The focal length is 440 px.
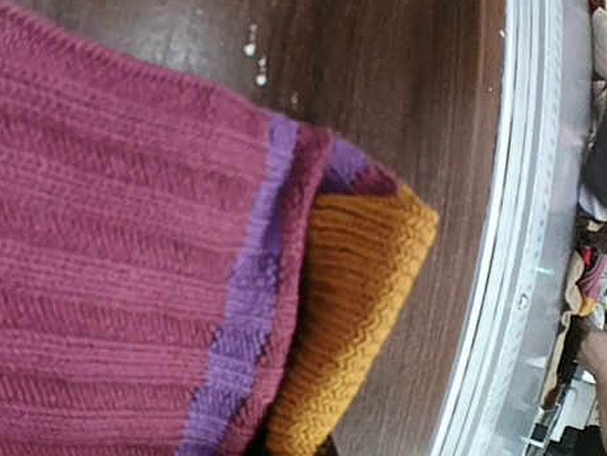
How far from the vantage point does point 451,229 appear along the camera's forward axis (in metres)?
0.16

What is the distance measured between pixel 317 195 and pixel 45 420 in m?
0.06

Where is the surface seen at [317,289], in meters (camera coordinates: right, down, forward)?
(0.003, 0.011, 0.081)

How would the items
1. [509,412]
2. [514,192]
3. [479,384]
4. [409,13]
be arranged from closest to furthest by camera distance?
[409,13] < [514,192] < [479,384] < [509,412]

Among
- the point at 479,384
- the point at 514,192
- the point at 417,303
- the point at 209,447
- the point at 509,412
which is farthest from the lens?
the point at 509,412

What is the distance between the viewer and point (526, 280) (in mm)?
259

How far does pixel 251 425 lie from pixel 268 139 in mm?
52

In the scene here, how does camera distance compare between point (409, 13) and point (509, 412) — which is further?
point (509, 412)

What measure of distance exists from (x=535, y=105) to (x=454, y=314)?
140mm

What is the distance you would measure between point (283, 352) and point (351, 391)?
16 millimetres

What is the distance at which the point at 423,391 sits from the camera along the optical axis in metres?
0.17

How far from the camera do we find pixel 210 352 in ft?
0.23

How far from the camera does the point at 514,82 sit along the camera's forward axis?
0.20 metres

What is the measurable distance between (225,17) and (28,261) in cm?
5.1

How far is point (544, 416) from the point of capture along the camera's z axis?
0.62m

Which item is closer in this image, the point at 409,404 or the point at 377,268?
the point at 377,268

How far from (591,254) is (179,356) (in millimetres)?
551

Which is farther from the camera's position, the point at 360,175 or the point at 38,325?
the point at 360,175

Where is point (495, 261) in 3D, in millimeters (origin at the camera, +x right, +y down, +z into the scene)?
(97, 17, 208)

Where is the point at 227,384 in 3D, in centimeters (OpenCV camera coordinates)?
(-1.3, 2.7, 7.3)

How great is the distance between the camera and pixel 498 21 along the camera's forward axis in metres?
0.17

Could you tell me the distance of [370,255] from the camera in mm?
79

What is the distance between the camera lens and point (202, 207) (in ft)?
0.21
